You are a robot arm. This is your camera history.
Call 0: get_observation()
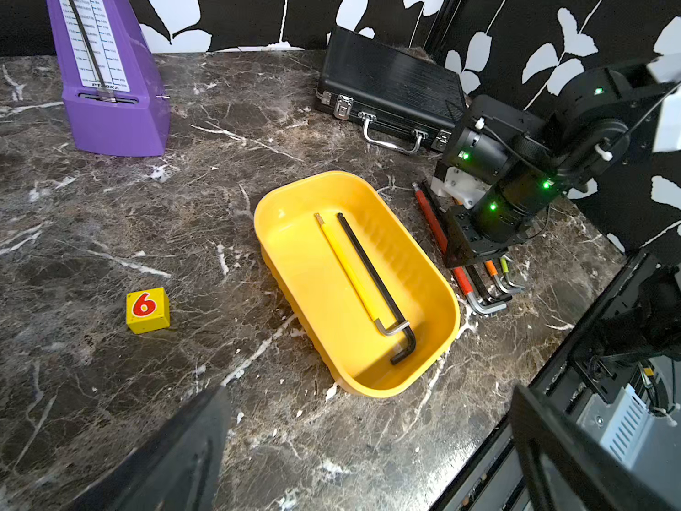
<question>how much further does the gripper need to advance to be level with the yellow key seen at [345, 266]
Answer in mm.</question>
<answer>271 millimeters</answer>
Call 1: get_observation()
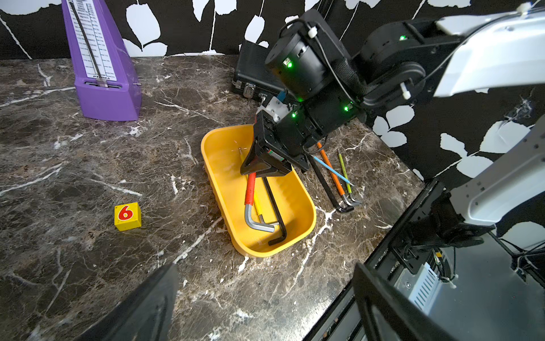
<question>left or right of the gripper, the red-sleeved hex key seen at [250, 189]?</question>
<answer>left</answer>
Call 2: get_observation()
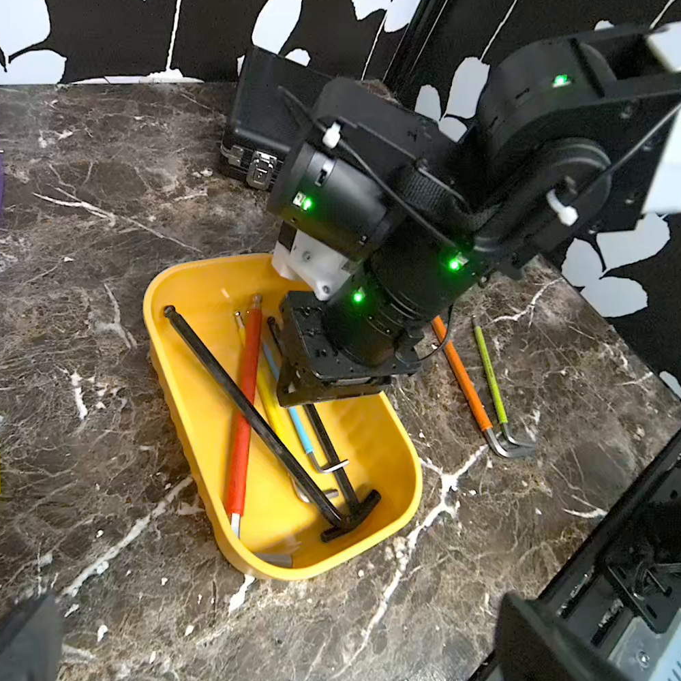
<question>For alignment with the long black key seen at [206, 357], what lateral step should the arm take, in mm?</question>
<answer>62 millimeters left</answer>
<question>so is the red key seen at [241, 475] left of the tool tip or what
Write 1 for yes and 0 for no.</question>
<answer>1</answer>
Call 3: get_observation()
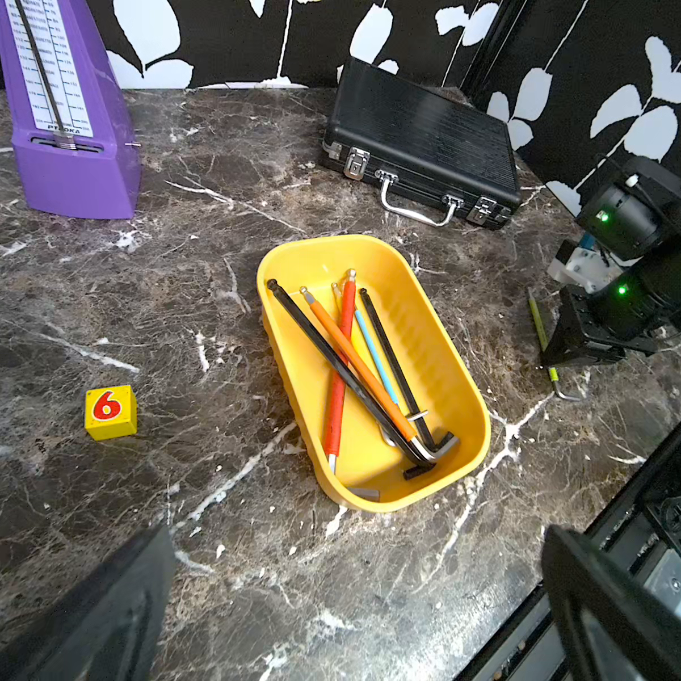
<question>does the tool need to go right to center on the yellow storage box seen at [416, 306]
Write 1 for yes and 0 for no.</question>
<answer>1</answer>
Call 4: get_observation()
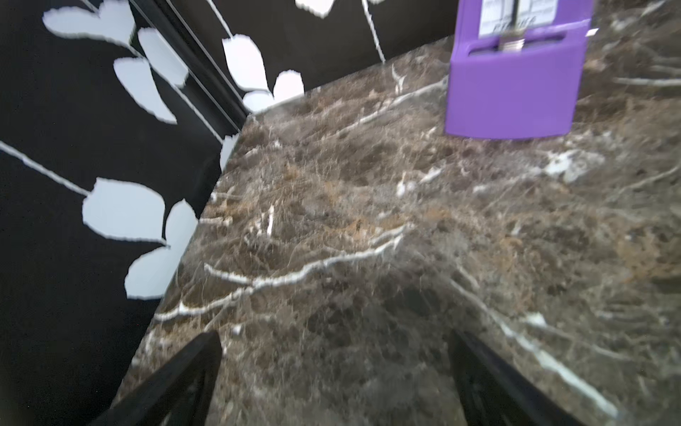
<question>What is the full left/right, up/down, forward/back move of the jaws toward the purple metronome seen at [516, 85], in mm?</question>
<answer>136 millimeters right, 84 millimeters up, 136 millimeters forward</answer>
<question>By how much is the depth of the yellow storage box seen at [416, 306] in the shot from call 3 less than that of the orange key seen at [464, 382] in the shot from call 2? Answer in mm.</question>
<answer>101 millimeters</answer>
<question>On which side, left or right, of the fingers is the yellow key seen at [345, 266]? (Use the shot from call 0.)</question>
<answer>left</answer>
